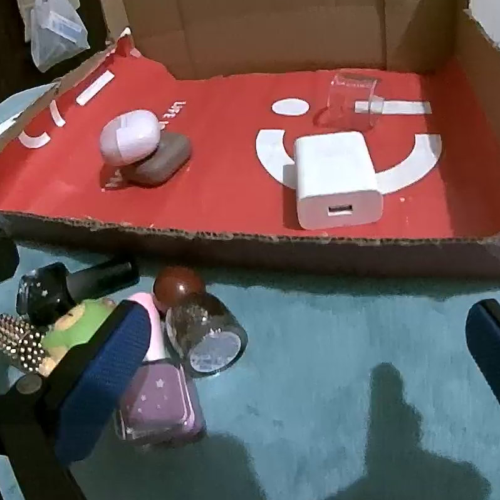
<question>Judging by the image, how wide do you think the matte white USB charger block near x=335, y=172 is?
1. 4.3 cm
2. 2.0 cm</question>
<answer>1.</answer>
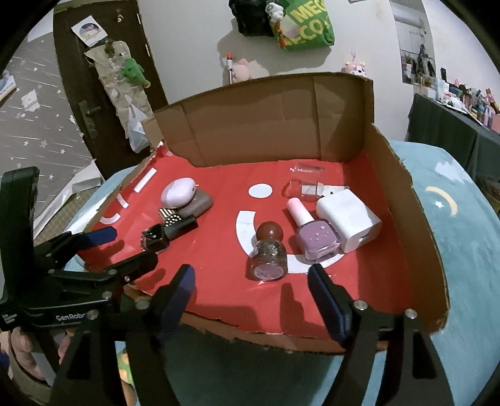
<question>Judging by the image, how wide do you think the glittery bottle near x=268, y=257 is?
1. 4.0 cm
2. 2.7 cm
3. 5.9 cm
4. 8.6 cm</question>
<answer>2.</answer>
